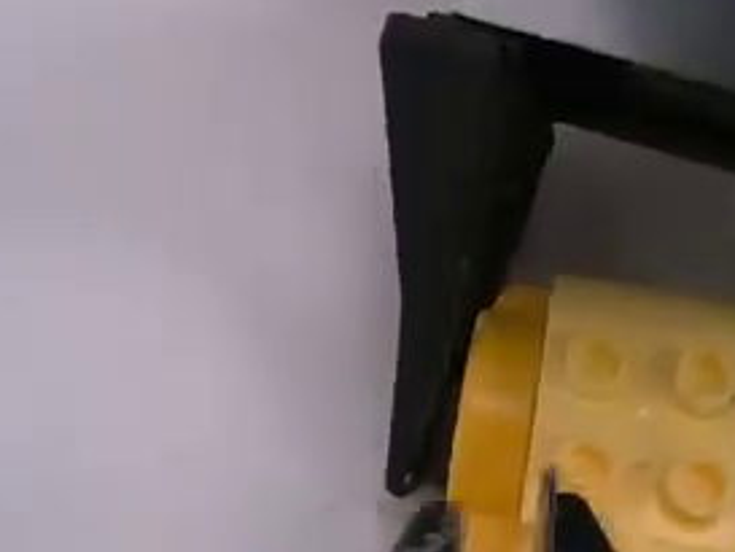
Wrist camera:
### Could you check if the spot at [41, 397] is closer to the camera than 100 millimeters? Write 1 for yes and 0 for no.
0

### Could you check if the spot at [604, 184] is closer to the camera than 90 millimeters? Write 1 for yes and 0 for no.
0

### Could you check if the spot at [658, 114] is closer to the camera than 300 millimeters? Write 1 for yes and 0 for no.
1

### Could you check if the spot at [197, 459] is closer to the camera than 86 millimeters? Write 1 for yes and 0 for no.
0

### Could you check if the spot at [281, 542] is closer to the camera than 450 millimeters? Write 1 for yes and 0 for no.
1

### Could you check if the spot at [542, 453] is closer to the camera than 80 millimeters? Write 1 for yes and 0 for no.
0

